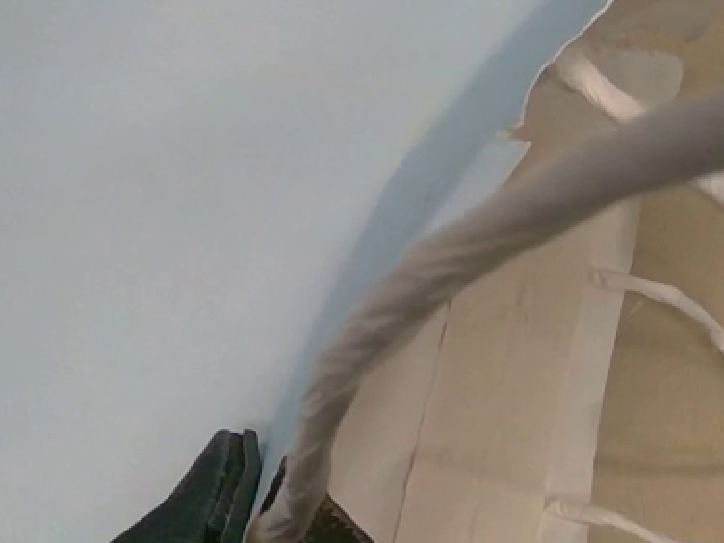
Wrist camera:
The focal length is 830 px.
Question: In this image, which is closer: the point at (368, 336) or the point at (428, 85)?
Answer: The point at (368, 336).

Question: In this image, which is closer: the point at (445, 249) or the point at (642, 266)?
Answer: The point at (445, 249).

Question: What's the distance to the point at (424, 407) from the camera position? A rough figure will do.
Answer: 29 cm.

Question: Distance of the point at (120, 361) from the lens? A rough figure will do.
Answer: 28 cm.

Question: Please tell me the depth of the point at (455, 366) as seen from the camera. A rough figure will do.
Answer: 29 cm.

Question: Distance of the point at (455, 366) relative to the point at (428, 85)? A rough figure will do.
Answer: 10 cm.

Question: Can you measure the point at (424, 407) to the point at (368, 336)? A rough figure will do.
Answer: 18 cm.

